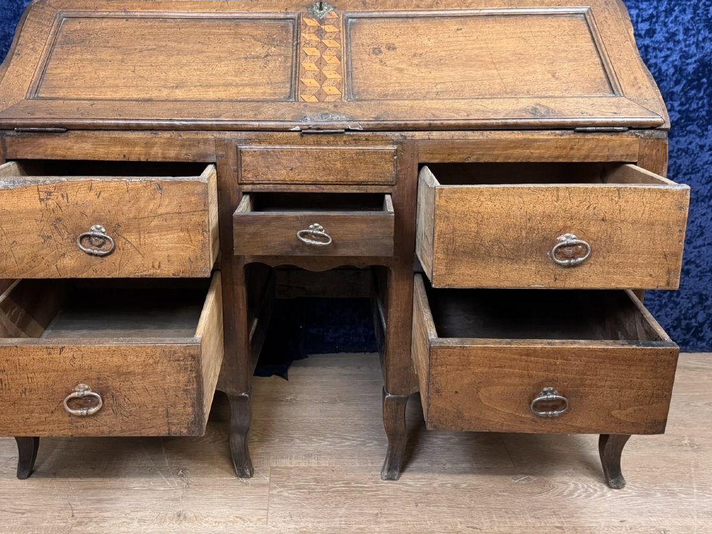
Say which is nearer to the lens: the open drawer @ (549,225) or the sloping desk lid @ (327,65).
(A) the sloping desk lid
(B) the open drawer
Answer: B
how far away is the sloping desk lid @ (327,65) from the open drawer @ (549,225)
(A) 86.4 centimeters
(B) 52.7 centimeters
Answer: B
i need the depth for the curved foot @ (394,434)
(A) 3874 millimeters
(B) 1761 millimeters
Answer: B
